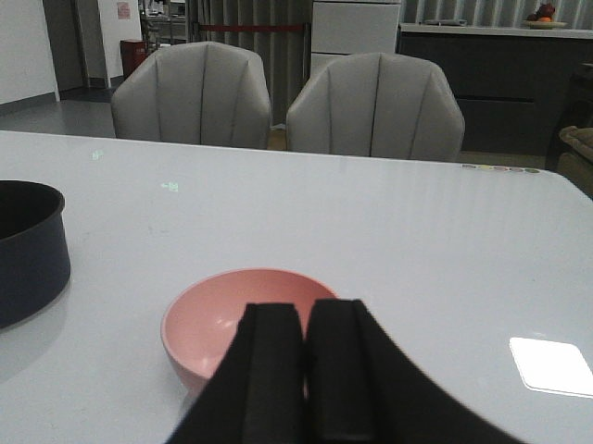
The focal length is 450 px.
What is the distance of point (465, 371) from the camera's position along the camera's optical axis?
37.1cm

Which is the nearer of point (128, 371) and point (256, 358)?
point (256, 358)

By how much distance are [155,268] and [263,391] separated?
450 mm

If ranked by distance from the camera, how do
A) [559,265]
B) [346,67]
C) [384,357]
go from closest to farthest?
[384,357] < [559,265] < [346,67]

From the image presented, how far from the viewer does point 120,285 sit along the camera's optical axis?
47.1cm

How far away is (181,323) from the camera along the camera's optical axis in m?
0.35

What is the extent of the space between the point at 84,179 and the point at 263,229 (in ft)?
1.18

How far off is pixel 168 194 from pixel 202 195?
0.175ft

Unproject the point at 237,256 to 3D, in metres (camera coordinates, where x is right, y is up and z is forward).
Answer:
(-0.074, -0.052, 0.534)

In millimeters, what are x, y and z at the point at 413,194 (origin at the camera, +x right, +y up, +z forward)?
(182, 28, 727)

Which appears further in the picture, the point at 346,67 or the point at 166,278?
the point at 346,67

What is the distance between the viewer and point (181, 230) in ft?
1.94

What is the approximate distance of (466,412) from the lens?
0.236 ft

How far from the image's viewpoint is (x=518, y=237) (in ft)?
1.95

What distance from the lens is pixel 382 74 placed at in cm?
120.2

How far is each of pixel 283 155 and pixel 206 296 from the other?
1.858 ft

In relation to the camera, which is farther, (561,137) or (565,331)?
(561,137)

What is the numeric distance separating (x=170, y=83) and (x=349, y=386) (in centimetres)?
131.5

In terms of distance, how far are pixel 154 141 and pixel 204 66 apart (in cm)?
25.6

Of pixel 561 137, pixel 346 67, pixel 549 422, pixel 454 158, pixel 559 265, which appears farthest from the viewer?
pixel 561 137

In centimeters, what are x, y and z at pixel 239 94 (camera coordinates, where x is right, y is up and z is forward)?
(-16.7, 32.3, 124.6)

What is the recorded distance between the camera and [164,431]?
0.31 meters

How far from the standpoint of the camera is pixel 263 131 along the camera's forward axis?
119.9 cm
